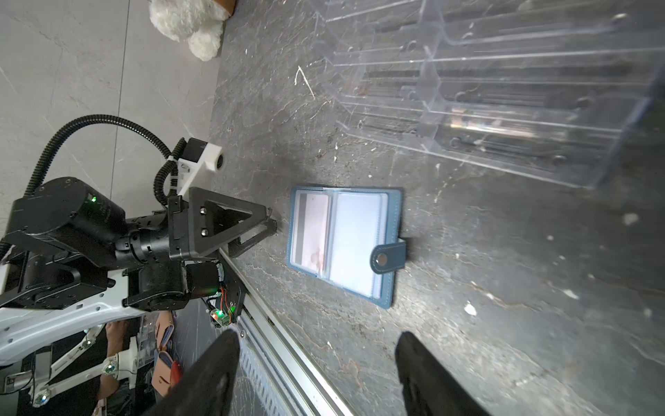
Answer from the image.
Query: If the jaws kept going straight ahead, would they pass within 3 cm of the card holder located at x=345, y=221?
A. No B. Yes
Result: A.
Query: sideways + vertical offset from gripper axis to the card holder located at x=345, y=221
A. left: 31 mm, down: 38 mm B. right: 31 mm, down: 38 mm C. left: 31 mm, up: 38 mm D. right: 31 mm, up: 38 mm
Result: B.
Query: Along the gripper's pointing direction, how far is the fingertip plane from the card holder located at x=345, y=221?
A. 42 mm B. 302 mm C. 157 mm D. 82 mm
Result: C.
